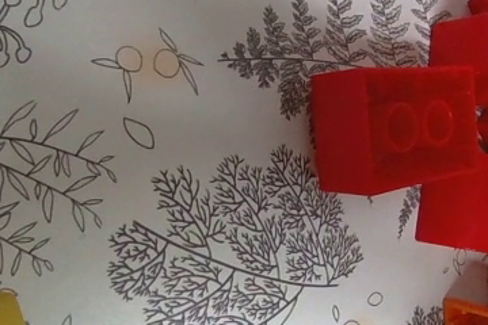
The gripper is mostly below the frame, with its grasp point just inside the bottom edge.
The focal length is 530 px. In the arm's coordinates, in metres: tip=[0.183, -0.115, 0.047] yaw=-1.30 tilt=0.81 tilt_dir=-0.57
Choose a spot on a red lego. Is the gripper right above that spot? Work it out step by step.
Red lego: pixel (395, 126)
Where the gripper would land: (183, 274)
Offset right in the image ≈ 0.051 m
Offset up in the image ≈ 0.034 m
Image right, in the arm's axes = (cos(yaw), sin(yaw)) = (cos(-1.30), sin(-1.30)) = (0.267, -0.964)
Image up, in the arm's axes = (-sin(yaw), cos(yaw)) = (0.964, 0.267)
Move = offset right · image right + offset up · image up = 0.051 · (0.267, -0.964) + 0.034 · (0.964, 0.267) = (0.046, -0.040) m
Target = tip + move = (0.183, -0.115) + (0.046, -0.040) = (0.229, -0.155) m
Length of the move = √(0.046² + (-0.040)²) = 0.061 m
Lined up (within 0.02 m)? 0.061 ≥ 0.02, so no
